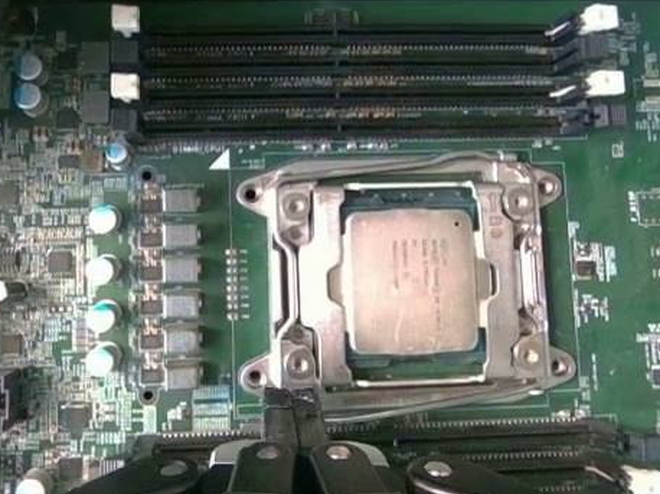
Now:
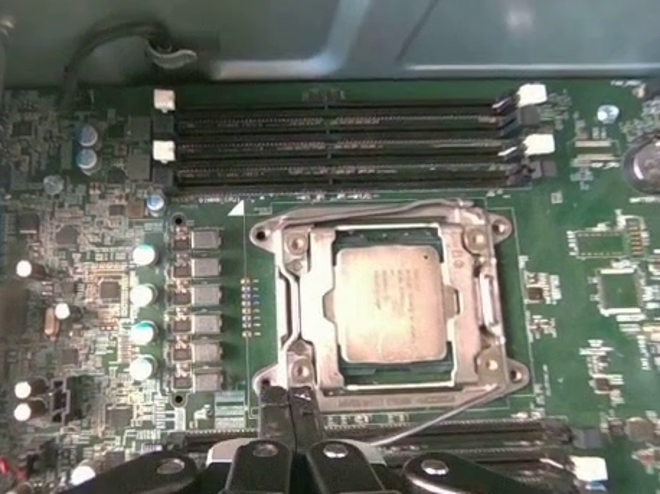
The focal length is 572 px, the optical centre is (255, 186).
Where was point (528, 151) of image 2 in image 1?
[590, 92]
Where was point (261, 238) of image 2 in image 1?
[251, 198]
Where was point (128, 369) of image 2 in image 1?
[86, 359]
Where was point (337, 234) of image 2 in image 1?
[347, 194]
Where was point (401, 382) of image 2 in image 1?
[421, 376]
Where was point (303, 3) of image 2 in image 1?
out of view
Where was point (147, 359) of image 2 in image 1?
[109, 347]
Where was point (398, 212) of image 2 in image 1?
[423, 167]
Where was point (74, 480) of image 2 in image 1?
[20, 492]
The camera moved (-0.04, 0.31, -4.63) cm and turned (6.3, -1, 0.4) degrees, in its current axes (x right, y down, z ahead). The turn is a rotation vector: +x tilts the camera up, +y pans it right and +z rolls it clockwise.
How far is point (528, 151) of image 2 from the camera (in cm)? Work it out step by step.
Same point in image 1: (590, 92)
Lens distortion: small
Corrected for the turn = (590, 92) rotated by (-6.3, 1, -0.4) degrees = (599, 153)
Parallax in x = 599 − 528 = 71 px
Pixels from centre = 599 − 255 = 344 px
Depth = (focal length × move right − pixels from centre × move ahead) ÷ parallax = (572 × (-0.04) − 344 × (-4.63)) ÷ 71 = (-22.88 − (-1592.72)) ÷ 71 = 1569.84 ÷ 71 = 22.1 cm
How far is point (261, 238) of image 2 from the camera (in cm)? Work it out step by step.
Same point in image 1: (251, 198)
Lens distortion: small
Corrected for the turn = (251, 198) rotated by (-6.3, 1, -0.4) degrees = (261, 261)
Parallax in y = 261 − 238 = 23 px
Pixels from centre = 261 − 186 = 75 px
Depth = (focal length × move down − pixels from centre × move ahead) ÷ parallax = (572 × 0.31 − 75 × (-4.63)) ÷ 23 = (177.32 − (-347.25)) ÷ 23 = 524.57 ÷ 23 = 22.8 cm
